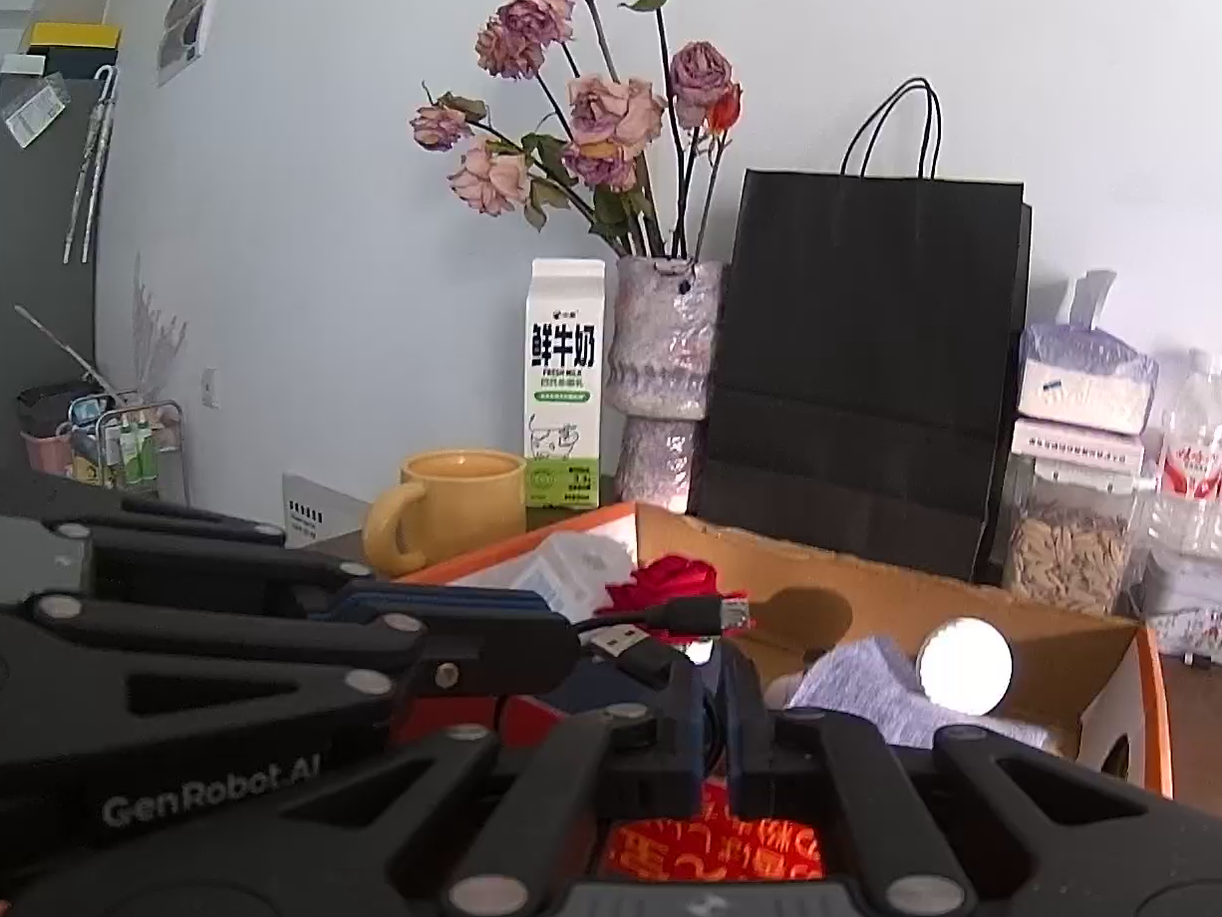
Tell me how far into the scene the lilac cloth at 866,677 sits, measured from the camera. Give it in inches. 11.3
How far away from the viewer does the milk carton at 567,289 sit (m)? 0.653
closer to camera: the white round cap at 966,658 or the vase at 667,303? white round cap
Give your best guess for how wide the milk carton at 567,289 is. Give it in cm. 6.9
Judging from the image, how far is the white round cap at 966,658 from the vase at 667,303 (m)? 0.457
